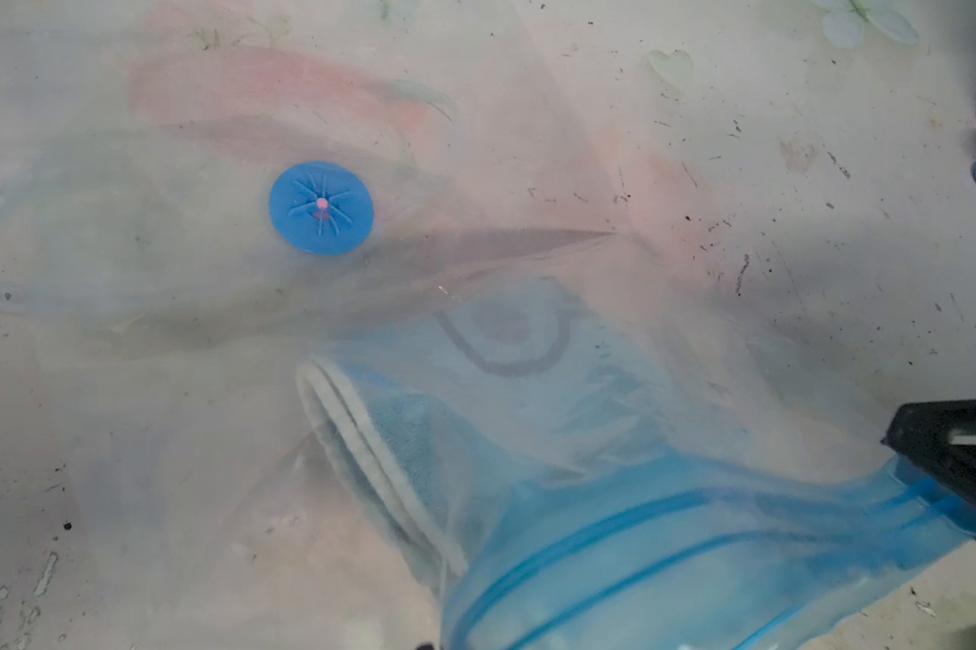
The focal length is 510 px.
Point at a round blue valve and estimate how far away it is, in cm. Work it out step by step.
Pixel: (321, 206)
Edge pixels: (269, 208), (372, 208)
Apparent span = 372 - 269 = 103 px
True span ~ 5.4 cm
Distance from the camera = focal length * true span / apparent span = 510 * 5.4 / 103 = 26.7 cm
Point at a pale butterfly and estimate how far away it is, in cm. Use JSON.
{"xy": [855, 4], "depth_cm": 40.0}
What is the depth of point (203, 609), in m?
0.215
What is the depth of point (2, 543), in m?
0.209
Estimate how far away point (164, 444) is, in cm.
22.9
